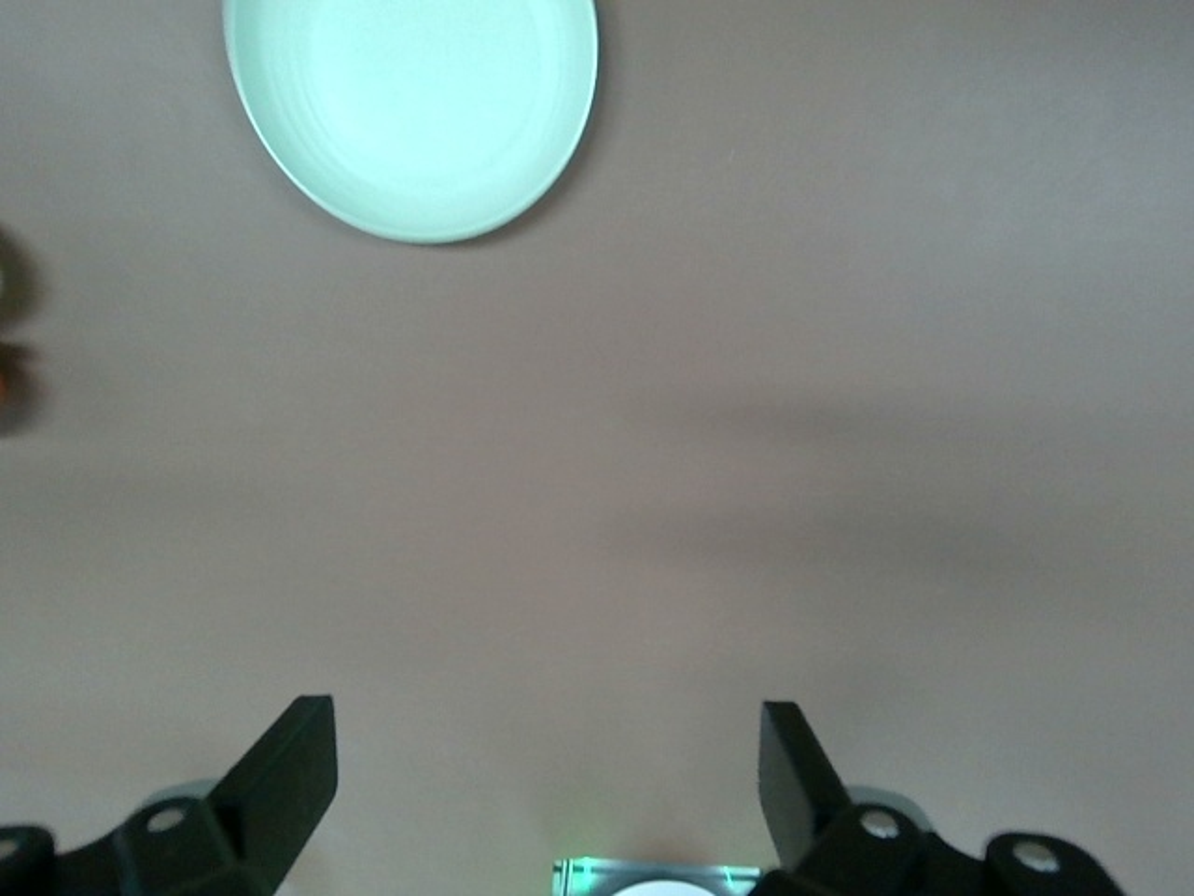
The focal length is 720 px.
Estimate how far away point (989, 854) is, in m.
0.097
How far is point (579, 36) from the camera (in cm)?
44.9
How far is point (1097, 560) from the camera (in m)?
0.580
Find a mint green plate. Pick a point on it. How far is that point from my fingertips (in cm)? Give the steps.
Where the fingertips would meet: pixel (554, 713), depth: about 16.4 cm
Mint green plate: pixel (413, 105), depth: about 47.2 cm
Ahead = object depth - fingertip depth = 47.2 - 16.4 = 30.8 cm
Right of the fingertips: about -11.3 cm
Down from the fingertips: about -28.7 cm
Straight-line distance = sqrt(ahead^2 + right^2 + down^2) = sqrt(30.8^2 + (-11.3)^2 + (-28.7)^2) = 43.6 cm
